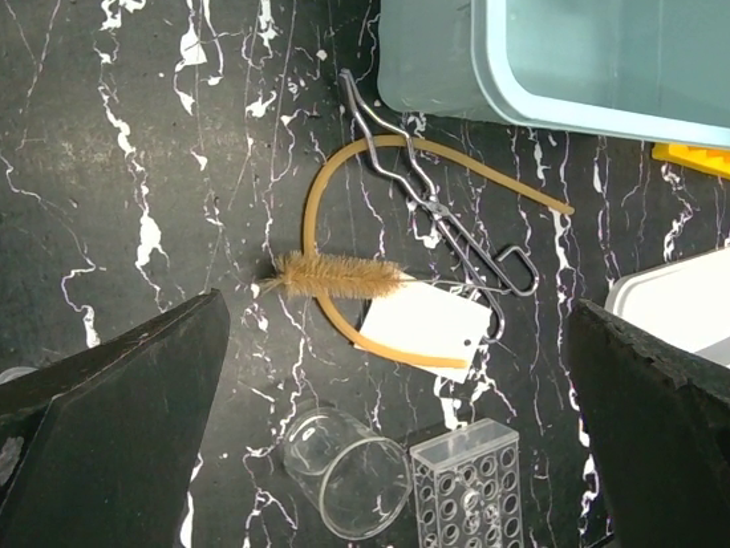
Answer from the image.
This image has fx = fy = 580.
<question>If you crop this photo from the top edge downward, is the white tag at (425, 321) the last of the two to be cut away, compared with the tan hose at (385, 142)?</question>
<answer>Yes</answer>
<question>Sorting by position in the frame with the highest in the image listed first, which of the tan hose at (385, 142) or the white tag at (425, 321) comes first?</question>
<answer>The tan hose</answer>
